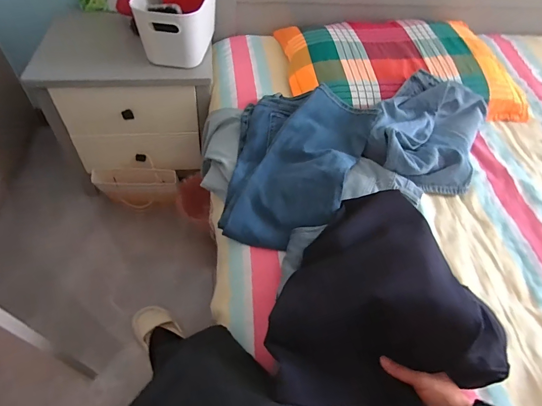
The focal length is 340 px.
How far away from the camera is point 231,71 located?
944 millimetres

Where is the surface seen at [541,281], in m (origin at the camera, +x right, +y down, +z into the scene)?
(0.513, 0.148, 0.687)

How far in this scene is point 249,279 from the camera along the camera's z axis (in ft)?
2.030

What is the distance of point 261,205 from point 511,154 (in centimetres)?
67.3

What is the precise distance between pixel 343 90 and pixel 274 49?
0.936ft

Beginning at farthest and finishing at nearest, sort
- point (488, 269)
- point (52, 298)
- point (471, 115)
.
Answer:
point (52, 298) > point (471, 115) > point (488, 269)

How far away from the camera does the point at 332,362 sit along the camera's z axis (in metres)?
0.494

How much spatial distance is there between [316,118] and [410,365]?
52.6cm

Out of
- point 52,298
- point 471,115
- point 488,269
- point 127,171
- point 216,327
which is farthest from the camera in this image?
point 52,298

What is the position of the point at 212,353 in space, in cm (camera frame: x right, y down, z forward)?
(-7.8, 20.0, 46.2)

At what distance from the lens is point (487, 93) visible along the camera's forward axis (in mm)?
935

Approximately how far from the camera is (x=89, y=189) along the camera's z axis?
111.8cm

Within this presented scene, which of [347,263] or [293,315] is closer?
[293,315]

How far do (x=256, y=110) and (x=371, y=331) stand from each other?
1.726 ft

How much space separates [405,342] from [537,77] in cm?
103.6

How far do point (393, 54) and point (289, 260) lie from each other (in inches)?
27.19

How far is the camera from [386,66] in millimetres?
916

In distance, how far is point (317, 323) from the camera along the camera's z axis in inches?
20.05

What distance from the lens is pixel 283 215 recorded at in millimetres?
650

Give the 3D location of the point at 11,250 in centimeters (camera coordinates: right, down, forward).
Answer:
(-86.6, 15.7, 111.3)

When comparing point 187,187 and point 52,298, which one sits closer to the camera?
point 187,187

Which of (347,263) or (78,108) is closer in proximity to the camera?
(347,263)

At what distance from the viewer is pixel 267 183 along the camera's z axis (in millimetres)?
667
